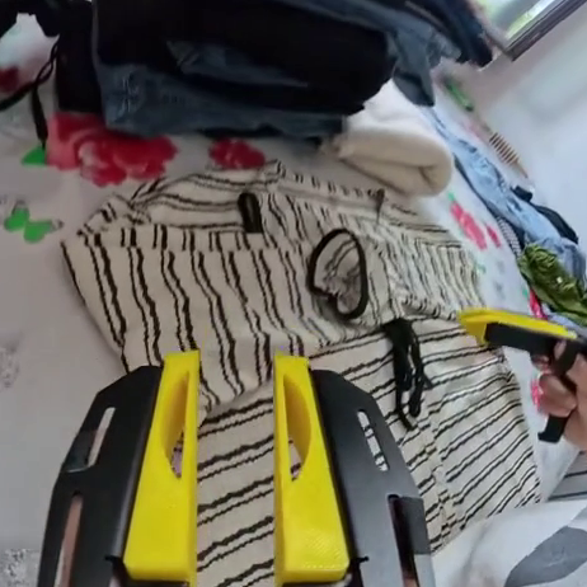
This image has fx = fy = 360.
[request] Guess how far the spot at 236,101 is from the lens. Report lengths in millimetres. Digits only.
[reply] 422
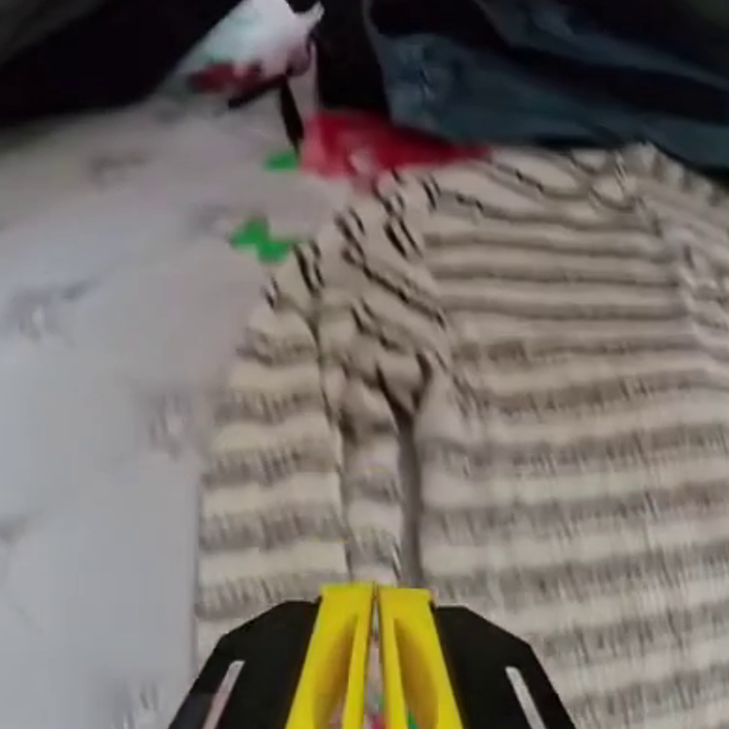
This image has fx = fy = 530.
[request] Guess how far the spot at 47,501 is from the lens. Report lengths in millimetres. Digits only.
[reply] 225
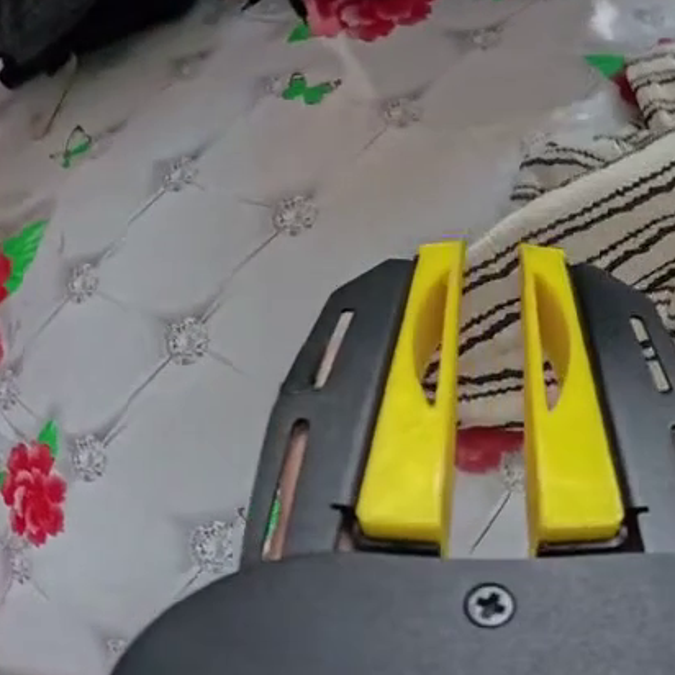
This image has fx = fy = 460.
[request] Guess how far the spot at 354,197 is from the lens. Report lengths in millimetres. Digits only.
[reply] 344
